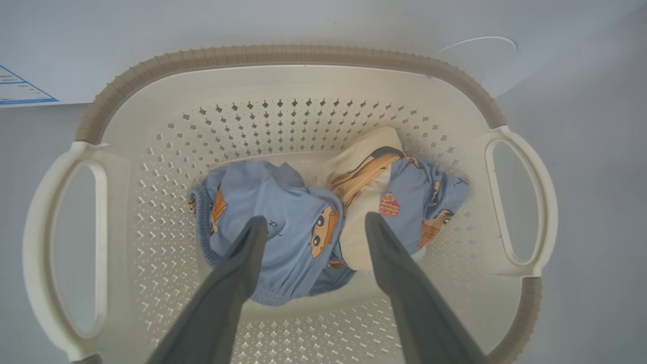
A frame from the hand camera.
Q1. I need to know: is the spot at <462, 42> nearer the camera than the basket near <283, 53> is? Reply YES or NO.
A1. NO.

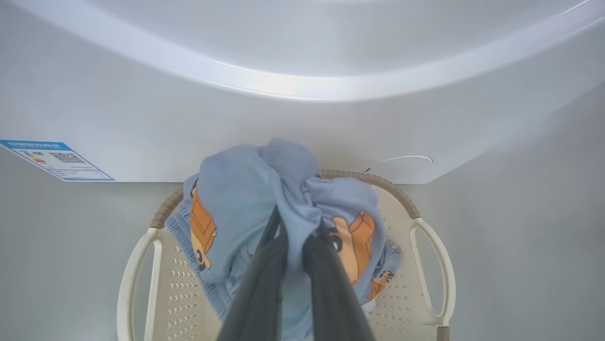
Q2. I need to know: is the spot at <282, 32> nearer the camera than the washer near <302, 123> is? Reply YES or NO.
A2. YES.

